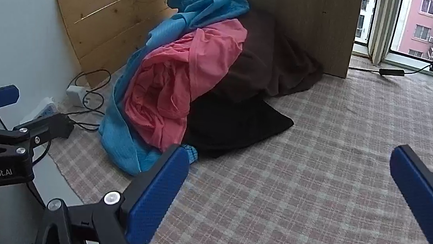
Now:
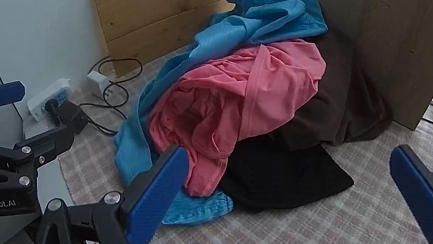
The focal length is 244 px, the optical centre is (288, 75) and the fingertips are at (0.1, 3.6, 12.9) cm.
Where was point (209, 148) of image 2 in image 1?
[171, 109]
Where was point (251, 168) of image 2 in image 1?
[207, 123]
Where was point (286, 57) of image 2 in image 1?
[216, 31]
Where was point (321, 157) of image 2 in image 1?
[263, 107]
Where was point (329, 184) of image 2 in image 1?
[273, 127]
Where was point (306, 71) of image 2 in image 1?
[231, 37]
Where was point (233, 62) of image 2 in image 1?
[178, 43]
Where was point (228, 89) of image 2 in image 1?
[176, 58]
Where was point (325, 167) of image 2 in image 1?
[268, 114]
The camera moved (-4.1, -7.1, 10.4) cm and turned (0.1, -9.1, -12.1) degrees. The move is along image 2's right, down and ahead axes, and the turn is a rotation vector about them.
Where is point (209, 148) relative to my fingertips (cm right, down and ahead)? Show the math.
In image 1: (171, 109)
Lens distortion: too large to triangulate
Depth ≈ 28.5 cm
Right of the camera ≈ -9.8 cm
Down from the camera ≈ 9.1 cm
From the fingertips = (right, down, depth) - fingertips = (-9.8, 9.1, 28.5) - (0.1, 3.6, 12.9) = (-9.9, 5.5, 15.6) cm
Would the fingertips close on that exact spot? no
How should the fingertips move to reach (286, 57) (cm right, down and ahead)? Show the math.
In image 1: (216, 31)
Lens distortion: too large to triangulate
Depth ≈ 31.8 cm
Right of the camera = (x - centre x) * depth / focal length = (286 - 288) * 31.8 / 244 = -0.3 cm
Down from the camera = (y - centre y) * depth / focal length = (57 - 75) * 31.8 / 244 = -2.3 cm
From the fingertips = (right, down, depth) - fingertips = (-0.3, -2.3, 31.8) - (0.1, 3.6, 12.9) = (-0.4, -5.9, 18.9) cm
Would the fingertips close on that exact spot? no
